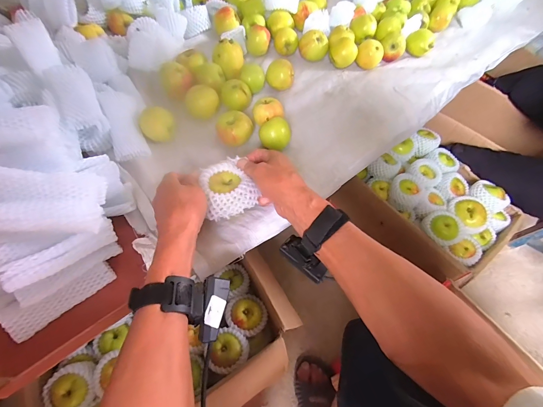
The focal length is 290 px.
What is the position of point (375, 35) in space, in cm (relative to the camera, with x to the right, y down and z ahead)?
(26.3, -42.6, 73.8)

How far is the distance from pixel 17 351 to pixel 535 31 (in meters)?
1.33

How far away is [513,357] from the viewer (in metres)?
0.26

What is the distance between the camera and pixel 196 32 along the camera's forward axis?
27.78 inches

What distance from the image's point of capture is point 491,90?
957mm

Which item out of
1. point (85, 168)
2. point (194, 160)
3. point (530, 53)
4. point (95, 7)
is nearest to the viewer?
point (85, 168)

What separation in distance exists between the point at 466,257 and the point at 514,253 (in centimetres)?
42.8

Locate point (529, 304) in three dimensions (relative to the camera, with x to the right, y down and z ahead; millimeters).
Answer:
(749, 293, 845)

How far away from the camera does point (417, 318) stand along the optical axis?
291 millimetres

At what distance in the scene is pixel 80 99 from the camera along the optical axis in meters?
0.48

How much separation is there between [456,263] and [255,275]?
44.2 cm

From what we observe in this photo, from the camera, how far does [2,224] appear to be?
31.9 cm

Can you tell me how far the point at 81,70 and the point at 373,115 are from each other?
550mm

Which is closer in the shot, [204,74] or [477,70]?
[204,74]

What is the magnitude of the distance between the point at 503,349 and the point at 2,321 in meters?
0.53

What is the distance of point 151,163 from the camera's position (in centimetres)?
49.9

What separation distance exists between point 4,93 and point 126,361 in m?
0.47

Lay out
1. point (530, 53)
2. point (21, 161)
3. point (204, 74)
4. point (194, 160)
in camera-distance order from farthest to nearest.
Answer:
point (530, 53)
point (204, 74)
point (194, 160)
point (21, 161)

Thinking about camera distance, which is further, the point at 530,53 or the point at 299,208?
the point at 530,53

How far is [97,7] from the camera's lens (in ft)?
2.17

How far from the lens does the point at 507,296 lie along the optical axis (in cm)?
84.9

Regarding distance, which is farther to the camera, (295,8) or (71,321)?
(295,8)

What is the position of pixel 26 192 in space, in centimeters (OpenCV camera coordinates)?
(-27.8, -1.3, 33.1)
